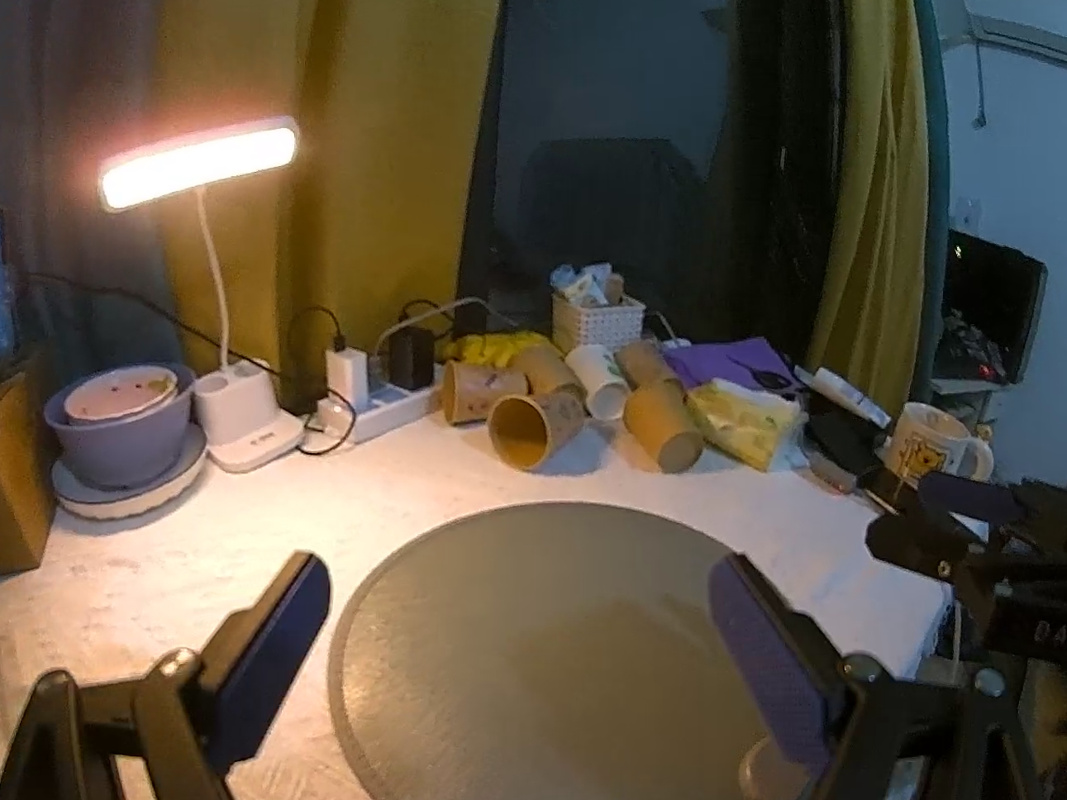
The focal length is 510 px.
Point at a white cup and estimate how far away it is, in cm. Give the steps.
Position in the image: (594, 364)
Endpoints: (584, 345), (617, 417)
Apparent span = sqrt((617 - 584)^2 + (417 - 345)^2) = 79 px
Actual span ≈ 10.0 cm
Depth = focal length * actual span / apparent span = 510 * 10.0 / 79 = 64.6 cm
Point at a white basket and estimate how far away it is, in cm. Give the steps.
Position in the image: (612, 327)
Endpoints: (553, 323), (642, 324)
Apparent span = sqrt((642 - 553)^2 + (324 - 323)^2) = 89 px
Actual span ≈ 12.0 cm
Depth = focal length * actual span / apparent span = 510 * 12.0 / 89 = 68.8 cm
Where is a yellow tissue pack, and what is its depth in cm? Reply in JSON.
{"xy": [746, 424], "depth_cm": 50.0}
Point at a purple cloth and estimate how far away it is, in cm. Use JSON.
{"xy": [736, 361], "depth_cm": 70.0}
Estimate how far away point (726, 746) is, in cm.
22.2
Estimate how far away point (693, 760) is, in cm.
21.6
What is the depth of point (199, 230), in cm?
38.7
